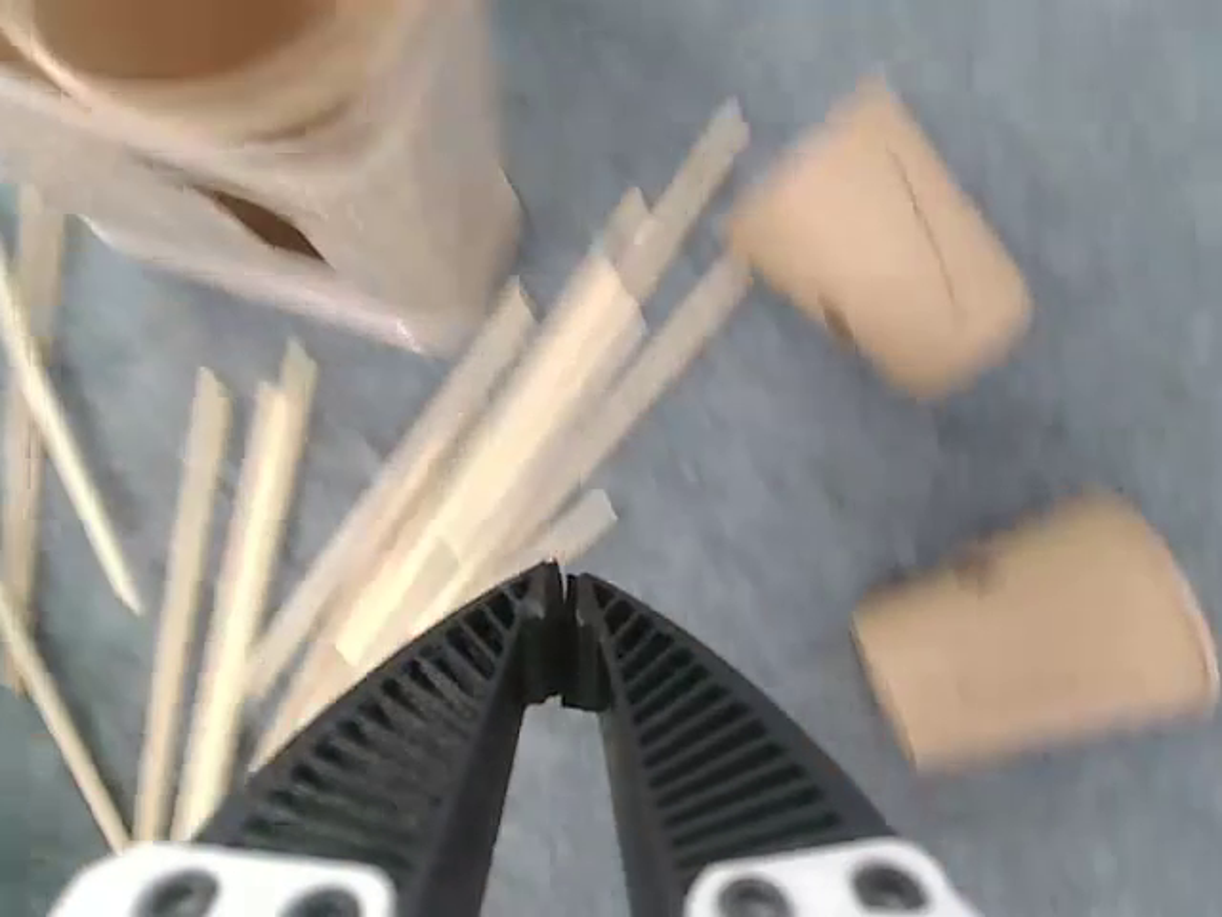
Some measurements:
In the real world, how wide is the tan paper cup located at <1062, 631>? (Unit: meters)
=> 0.062 m
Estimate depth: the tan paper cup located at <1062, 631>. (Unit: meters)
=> 0.247 m
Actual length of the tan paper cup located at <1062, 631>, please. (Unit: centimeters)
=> 9.1 cm
